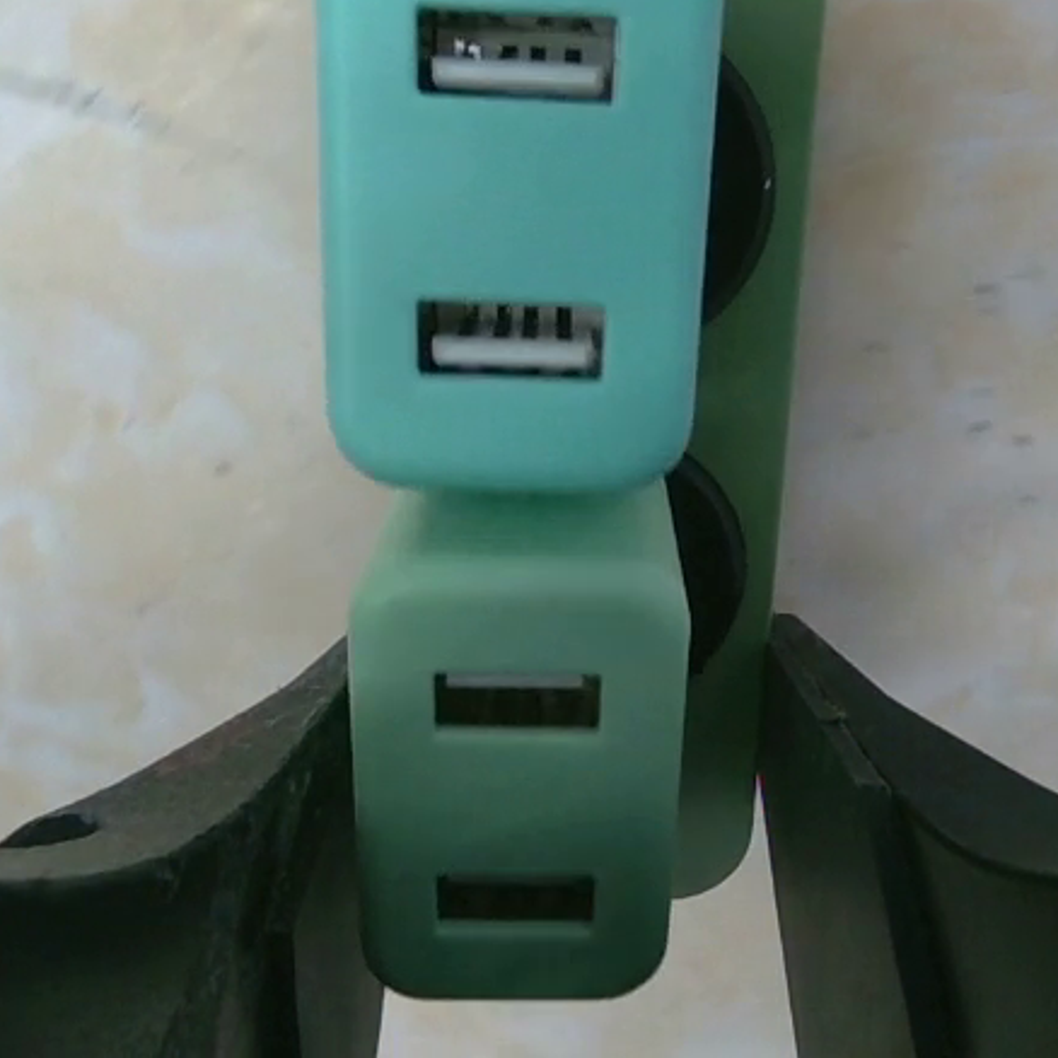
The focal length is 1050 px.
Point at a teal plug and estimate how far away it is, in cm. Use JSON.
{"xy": [522, 15], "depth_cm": 7.1}
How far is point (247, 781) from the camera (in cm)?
8.5
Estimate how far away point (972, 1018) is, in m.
0.060
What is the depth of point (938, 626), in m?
0.174
